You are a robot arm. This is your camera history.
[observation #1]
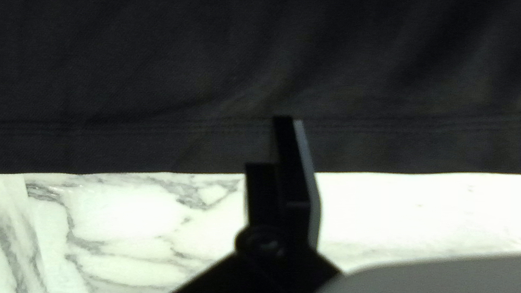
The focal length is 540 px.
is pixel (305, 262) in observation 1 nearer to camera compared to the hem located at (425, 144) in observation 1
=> yes
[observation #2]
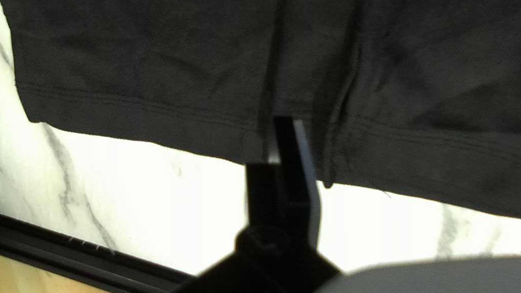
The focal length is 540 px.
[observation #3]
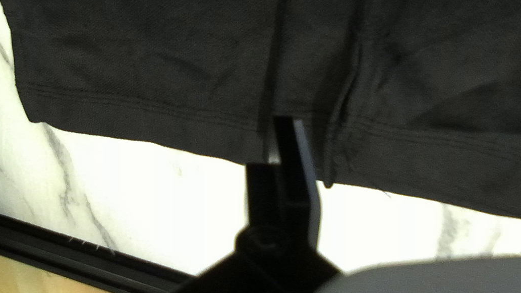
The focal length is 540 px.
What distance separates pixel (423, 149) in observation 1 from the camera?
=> approx. 20.8 cm
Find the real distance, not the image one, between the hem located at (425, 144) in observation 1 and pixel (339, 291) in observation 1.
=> approx. 14.3 cm
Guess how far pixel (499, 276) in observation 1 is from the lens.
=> approx. 7.7 cm
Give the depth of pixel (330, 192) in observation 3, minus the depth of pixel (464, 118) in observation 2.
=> 4.1 cm
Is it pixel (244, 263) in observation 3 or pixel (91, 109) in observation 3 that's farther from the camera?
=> pixel (91, 109) in observation 3
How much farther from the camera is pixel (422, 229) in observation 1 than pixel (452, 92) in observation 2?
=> 3.6 cm
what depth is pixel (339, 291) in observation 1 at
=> approx. 7.5 cm
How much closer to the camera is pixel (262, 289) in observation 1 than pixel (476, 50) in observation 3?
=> 8.8 cm
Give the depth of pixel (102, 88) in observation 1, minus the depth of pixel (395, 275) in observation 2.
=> 13.9 cm
